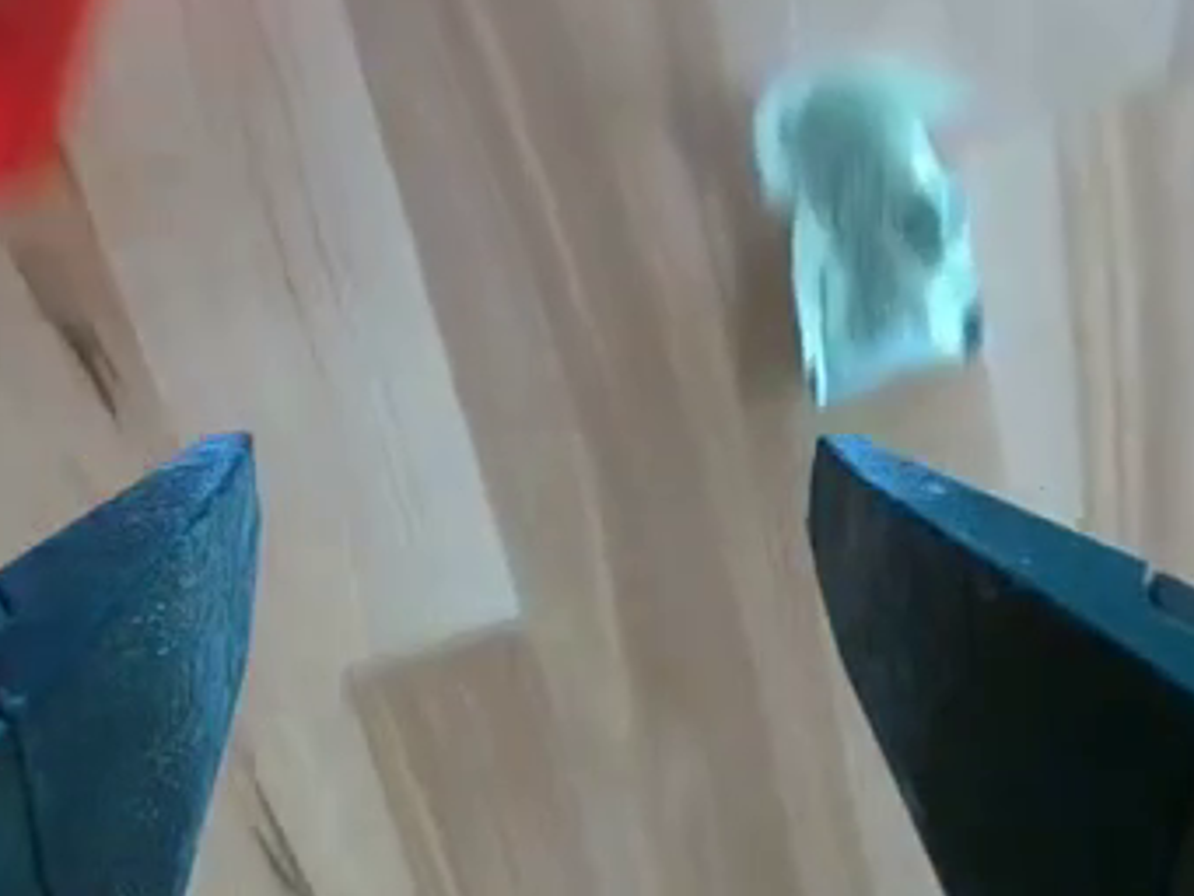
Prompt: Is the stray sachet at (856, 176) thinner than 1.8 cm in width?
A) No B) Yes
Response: A

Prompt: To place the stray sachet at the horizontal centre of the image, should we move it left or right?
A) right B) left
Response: B

